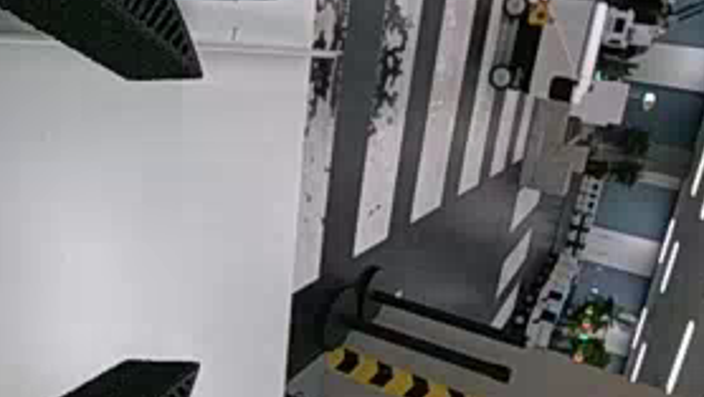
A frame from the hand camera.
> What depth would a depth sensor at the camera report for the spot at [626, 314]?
I'd say 1374cm.
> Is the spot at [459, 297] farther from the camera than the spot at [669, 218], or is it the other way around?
It's the spot at [669, 218].
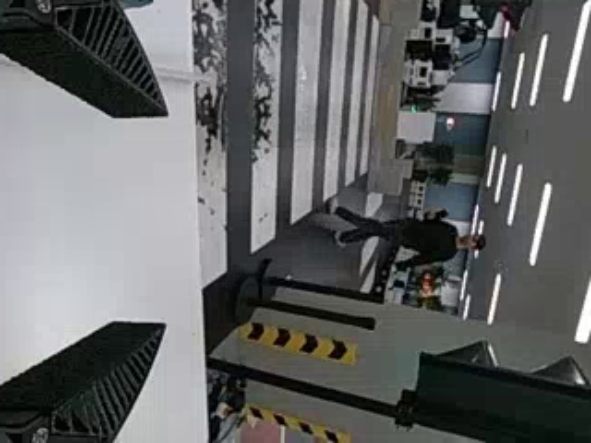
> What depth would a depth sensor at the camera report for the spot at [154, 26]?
I'd say 55cm.
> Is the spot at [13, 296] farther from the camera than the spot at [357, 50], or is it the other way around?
It's the spot at [357, 50].
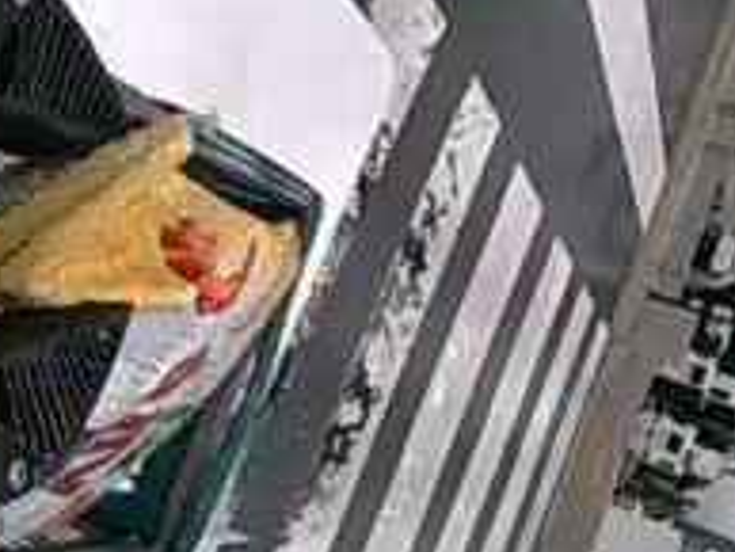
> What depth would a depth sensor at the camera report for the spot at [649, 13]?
I'd say 458cm.
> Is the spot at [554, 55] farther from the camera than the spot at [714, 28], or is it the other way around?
It's the spot at [714, 28].
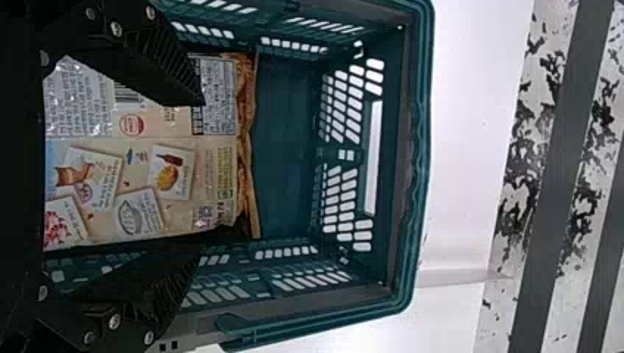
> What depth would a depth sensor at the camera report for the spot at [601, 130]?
I'd say 191cm.
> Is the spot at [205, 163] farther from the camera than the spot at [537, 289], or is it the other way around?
It's the spot at [537, 289].
